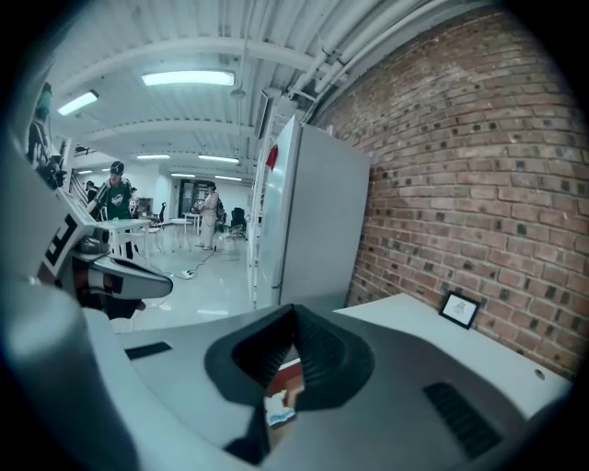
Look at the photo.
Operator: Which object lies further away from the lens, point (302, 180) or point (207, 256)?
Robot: Point (207, 256).
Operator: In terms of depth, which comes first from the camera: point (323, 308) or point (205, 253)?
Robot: Point (323, 308).
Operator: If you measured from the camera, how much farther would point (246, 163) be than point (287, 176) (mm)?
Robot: 3232mm.
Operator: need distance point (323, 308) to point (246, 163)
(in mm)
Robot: 4359mm.
